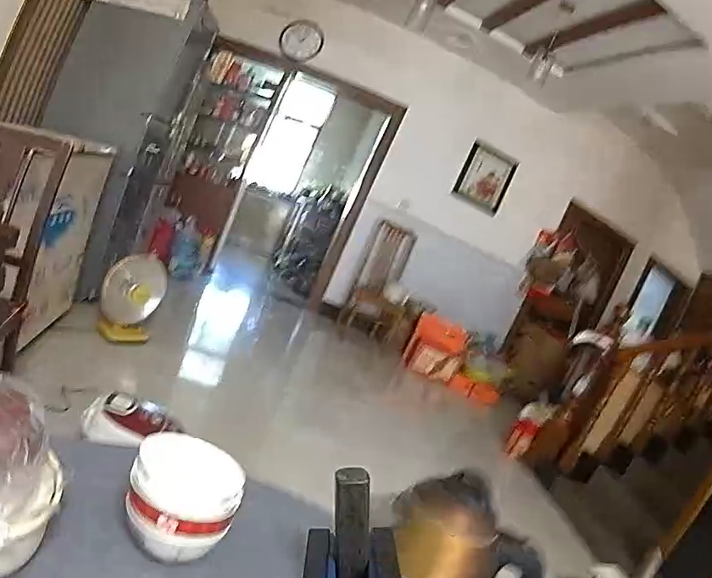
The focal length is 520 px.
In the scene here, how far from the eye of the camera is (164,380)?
88.19 inches

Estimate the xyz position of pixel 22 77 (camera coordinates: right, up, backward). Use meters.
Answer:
(-1.593, 1.159, -2.055)

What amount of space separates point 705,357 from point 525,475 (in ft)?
5.102

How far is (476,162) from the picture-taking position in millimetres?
4675

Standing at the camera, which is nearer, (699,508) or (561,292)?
(699,508)

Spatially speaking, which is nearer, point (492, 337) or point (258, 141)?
point (258, 141)

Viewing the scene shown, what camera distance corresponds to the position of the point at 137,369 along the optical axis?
2.216 metres

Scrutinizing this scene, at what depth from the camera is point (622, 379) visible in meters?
2.902

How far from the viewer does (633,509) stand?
7.959ft

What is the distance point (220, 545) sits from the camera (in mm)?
535

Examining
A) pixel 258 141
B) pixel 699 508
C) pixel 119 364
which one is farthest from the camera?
pixel 258 141

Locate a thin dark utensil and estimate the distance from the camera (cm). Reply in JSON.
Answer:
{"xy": [351, 506], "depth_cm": 10.4}

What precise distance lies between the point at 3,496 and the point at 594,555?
8.810 ft

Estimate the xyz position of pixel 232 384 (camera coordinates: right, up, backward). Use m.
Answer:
(-0.614, -0.463, -2.513)

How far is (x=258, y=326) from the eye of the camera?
362.4cm

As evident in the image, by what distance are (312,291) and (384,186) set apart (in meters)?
1.166

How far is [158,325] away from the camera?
9.330 ft

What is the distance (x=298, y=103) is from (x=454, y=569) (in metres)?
4.692
